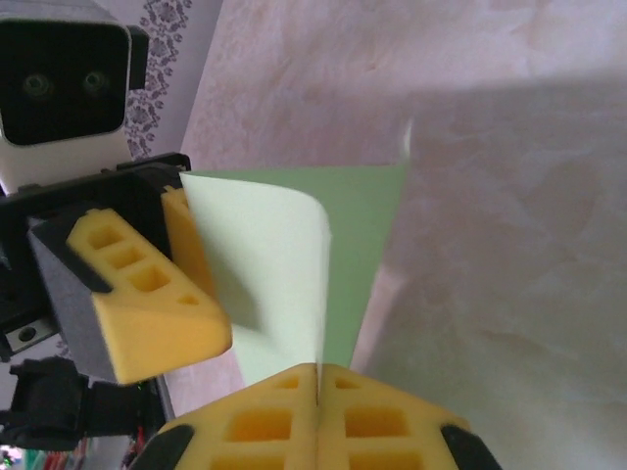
### Seen from the camera, which is farther off, the spot at pixel (213, 379) or the spot at pixel (443, 372)?
spot at pixel (213, 379)

### Say the depth of the spot at pixel (464, 25). (in centimeters) Number only.
17.6

### Of the spot at pixel (563, 91) and the spot at pixel (213, 399), which one is farther from the camera?
spot at pixel (213, 399)

### Along the viewing direction, how far away is the spot at pixel (488, 62)? (in centimeters) Number only.
16.1

### Would the spot at pixel (162, 402) be more than 95 centimetres from the camera in this shot?
No.

### Estimate the distance that separates the spot at pixel (213, 379) and the spot at pixel (443, 372). (in centimeters) Number only.
24.1

